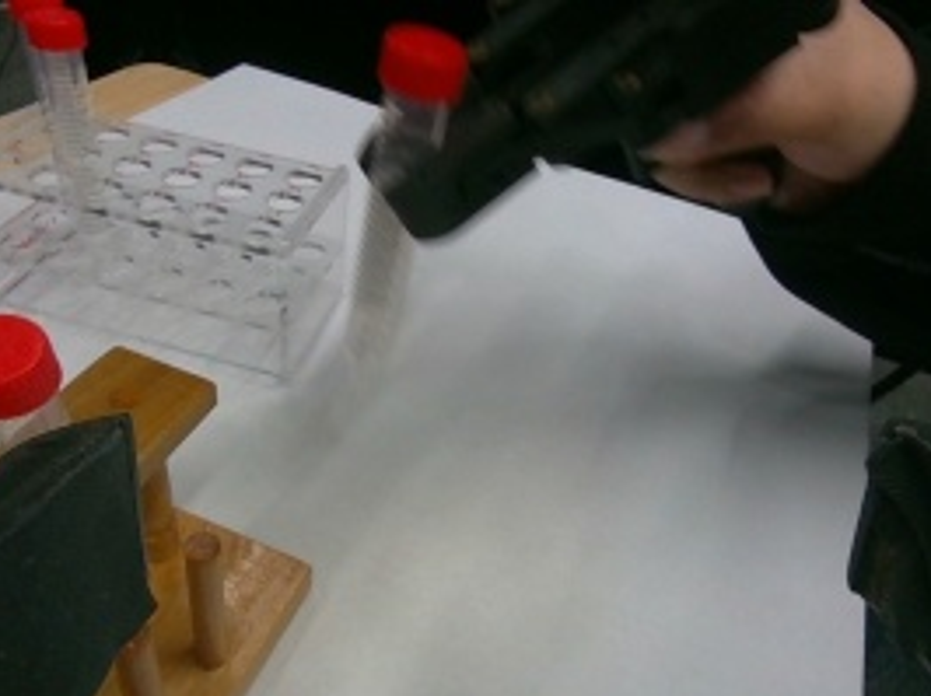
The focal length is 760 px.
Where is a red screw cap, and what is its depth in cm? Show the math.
Pixel: (425, 54)
Opposite edges: (383, 55), (466, 71)
Apparent size = √((466 − 383)² + (71 − 55)²) = 85 px
Actual size ≈ 2.1 cm
Distance from the camera = focal length × actual size ÷ apparent size = 760 × 2.1 ÷ 85 = 18.8 cm
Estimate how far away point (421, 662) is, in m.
0.259
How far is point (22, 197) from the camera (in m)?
0.316
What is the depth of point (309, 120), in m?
0.554
